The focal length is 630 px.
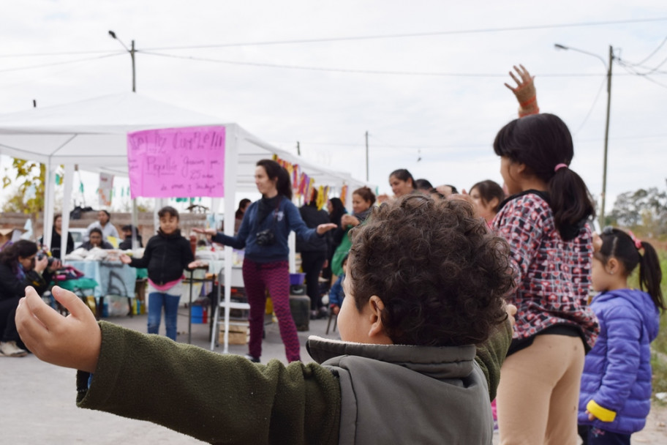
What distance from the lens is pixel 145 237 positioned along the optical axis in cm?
1931

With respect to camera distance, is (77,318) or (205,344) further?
(205,344)

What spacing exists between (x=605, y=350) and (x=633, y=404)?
0.89ft

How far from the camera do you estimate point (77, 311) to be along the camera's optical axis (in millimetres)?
926

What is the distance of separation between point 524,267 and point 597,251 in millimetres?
1356

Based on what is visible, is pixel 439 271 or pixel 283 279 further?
pixel 283 279

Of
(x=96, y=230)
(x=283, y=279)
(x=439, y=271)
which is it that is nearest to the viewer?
(x=439, y=271)

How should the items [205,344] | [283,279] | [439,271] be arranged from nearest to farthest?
[439,271], [283,279], [205,344]

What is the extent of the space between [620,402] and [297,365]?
92.0 inches

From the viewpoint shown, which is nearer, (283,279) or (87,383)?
(87,383)

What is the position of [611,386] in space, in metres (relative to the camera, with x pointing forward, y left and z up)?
(2.92, -1.30, -0.76)

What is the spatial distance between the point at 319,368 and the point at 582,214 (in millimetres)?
1358

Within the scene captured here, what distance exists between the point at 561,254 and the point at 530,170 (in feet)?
1.09

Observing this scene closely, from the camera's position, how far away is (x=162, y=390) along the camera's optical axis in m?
0.97

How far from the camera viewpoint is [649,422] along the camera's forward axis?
15.6ft

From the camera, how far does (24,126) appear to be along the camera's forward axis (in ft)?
24.3

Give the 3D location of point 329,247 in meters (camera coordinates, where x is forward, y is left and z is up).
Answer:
(12.26, 0.08, -0.49)

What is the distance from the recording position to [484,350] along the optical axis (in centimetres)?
157

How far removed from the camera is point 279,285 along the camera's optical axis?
18.6 feet

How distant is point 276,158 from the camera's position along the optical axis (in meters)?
8.66

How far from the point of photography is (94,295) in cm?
848

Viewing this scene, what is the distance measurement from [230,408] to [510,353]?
1.36m

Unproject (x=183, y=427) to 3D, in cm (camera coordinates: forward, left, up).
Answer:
(101, 24, -33)
